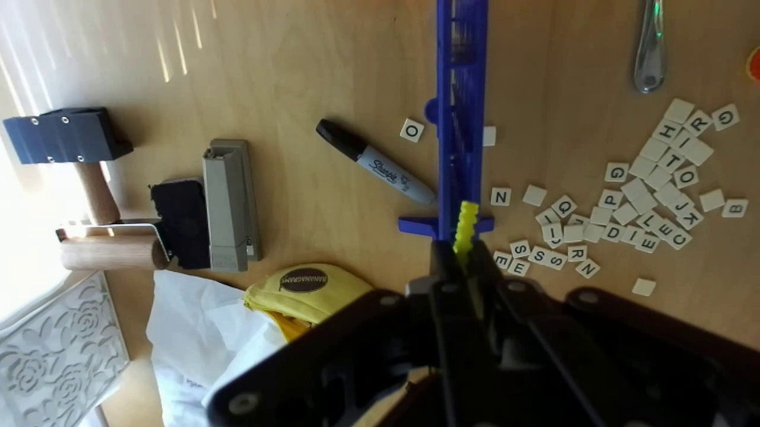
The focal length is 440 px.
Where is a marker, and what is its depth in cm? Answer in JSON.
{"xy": [349, 143], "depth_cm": 41.6}
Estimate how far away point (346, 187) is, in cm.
45.3
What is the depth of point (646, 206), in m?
0.43
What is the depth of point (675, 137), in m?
0.40
